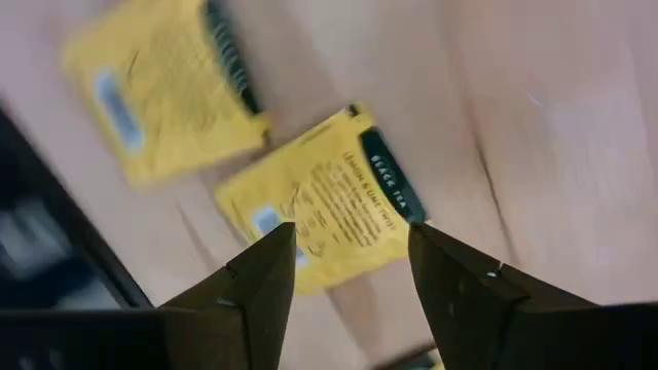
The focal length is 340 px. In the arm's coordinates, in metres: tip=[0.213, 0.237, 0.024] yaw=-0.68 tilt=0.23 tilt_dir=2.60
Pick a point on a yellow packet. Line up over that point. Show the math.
Yellow packet: pixel (327, 184)
Spot straight below the gripper: (368, 206)
Error right in the picture: about -0.016 m
Error up in the picture: about 0.007 m
Picture right, in the arm's axes = (cos(yaw), sin(yaw)) = (cos(-0.68), sin(-0.68)) = (0.778, -0.629)
Picture up, in the arm's axes = (-sin(yaw), cos(yaw)) = (0.629, 0.778)
Move = error right * picture right + error up * picture up = -0.016 * (0.778, -0.629) + 0.007 * (0.629, 0.778) = (-0.008, 0.016) m
Target = tip + move = (0.213, 0.237) + (-0.008, 0.016) = (0.205, 0.253) m
Distance to move = sqrt((-0.008)^2 + 0.016^2) = 0.018 m
Already lined up (within 0.02 m)? 0.018 < 0.02, so yes
